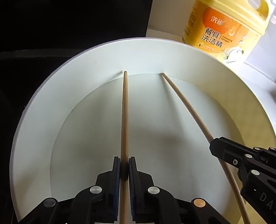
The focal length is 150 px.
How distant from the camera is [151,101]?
0.617ft

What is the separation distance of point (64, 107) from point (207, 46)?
0.230 metres

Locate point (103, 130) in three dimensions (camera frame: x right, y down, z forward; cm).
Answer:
(-3.7, 2.0, 15.7)

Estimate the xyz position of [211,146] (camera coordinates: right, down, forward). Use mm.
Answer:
(78, 34, 139)

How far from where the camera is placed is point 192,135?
0.568 feet

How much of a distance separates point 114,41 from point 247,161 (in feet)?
0.586

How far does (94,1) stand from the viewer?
171mm

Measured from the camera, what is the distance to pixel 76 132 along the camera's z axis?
0.492 feet

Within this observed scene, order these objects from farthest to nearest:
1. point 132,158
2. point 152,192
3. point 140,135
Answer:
point 140,135 → point 132,158 → point 152,192

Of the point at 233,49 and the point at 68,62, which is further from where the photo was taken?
the point at 233,49

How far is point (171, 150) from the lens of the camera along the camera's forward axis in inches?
6.24

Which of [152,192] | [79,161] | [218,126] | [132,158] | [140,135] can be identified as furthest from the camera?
[218,126]

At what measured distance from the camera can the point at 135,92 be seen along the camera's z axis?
0.626 feet

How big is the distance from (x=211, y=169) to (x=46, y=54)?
33.9cm

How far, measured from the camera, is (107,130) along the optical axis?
15.8 centimetres

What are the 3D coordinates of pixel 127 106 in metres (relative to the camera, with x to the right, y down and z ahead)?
(-0.012, -0.006, 0.161)

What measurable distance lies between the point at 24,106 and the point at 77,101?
0.098 metres

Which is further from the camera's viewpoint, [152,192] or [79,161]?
[79,161]

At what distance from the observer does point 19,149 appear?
81 mm

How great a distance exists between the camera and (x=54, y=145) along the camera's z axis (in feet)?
0.451

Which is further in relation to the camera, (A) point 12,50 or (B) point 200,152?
(A) point 12,50

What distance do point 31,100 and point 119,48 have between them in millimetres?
112

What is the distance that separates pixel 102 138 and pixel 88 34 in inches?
7.18
